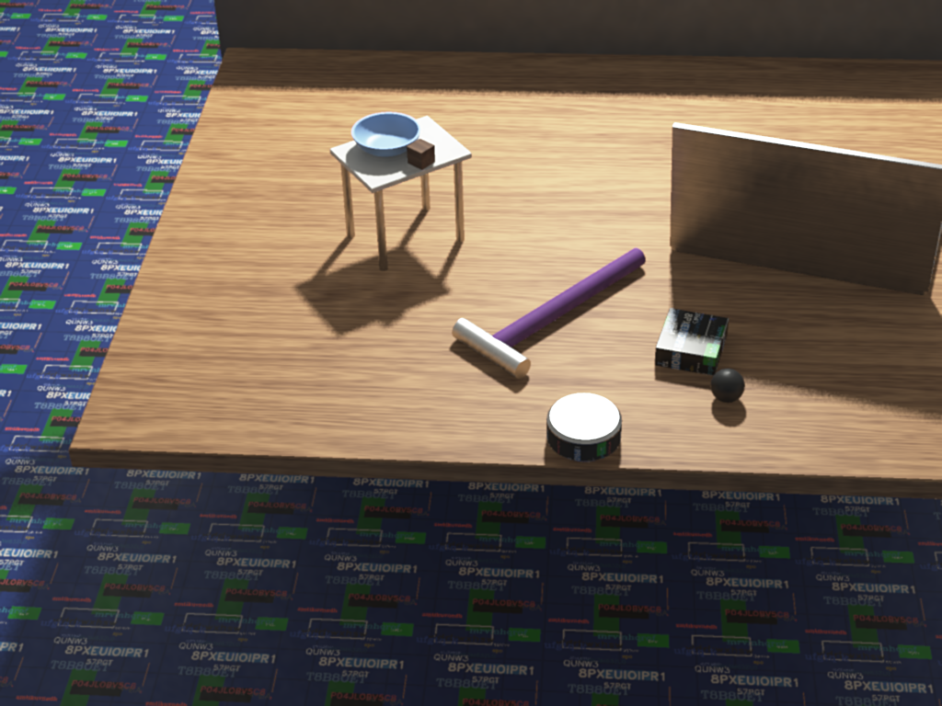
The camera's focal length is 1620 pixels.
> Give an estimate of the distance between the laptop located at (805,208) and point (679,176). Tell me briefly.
0.16m
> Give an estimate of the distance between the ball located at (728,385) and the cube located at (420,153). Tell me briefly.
0.49m
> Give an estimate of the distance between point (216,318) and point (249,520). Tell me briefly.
0.68m
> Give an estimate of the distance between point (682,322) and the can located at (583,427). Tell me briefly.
0.23m
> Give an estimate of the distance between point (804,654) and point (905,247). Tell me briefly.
0.70m
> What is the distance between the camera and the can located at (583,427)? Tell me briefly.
Estimated at 1.82m.
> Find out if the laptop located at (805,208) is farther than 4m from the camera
No.
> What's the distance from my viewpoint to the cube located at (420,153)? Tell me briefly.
Roughly 2.03m from the viewpoint.
